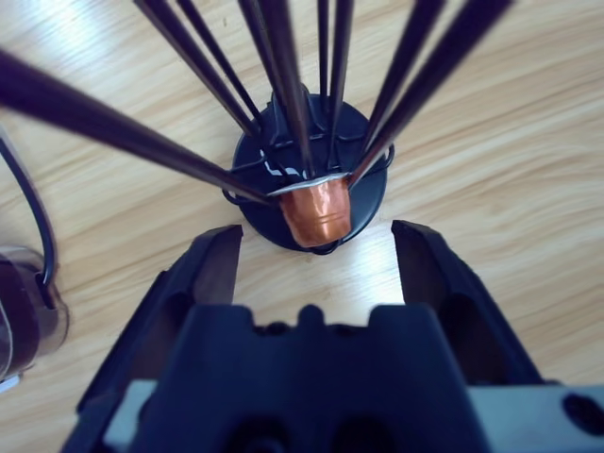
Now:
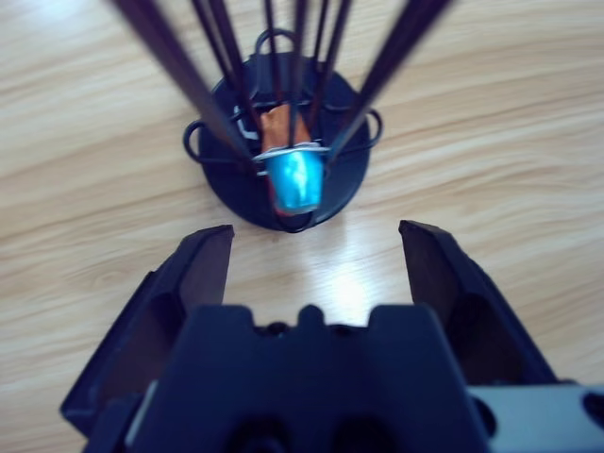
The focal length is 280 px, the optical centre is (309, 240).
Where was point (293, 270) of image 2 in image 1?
[328, 285]
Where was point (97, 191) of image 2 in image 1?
[156, 235]
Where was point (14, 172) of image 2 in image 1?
[87, 227]
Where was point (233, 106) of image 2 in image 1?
[258, 150]
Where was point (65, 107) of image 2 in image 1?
[122, 169]
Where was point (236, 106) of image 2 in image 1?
[261, 149]
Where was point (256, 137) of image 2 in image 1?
[280, 173]
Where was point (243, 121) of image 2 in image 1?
[268, 162]
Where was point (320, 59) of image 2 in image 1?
[330, 93]
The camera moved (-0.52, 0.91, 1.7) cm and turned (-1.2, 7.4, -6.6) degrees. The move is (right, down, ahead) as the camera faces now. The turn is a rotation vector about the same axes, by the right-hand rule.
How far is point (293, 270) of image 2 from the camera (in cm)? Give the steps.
Match in image 1: (328, 285)
Lens distortion: small
Corrected for the turn = (328, 285) rotated by (1.2, -7.4, 6.6) degrees = (287, 279)
Parallax in y = 279 - 270 = 9 px, too small to triangulate
Estimated depth ≈ 19.4 cm
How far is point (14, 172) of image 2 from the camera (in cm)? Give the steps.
Match in image 1: (87, 227)
Lens distortion: too large to triangulate
Estimated depth ≈ 17.5 cm
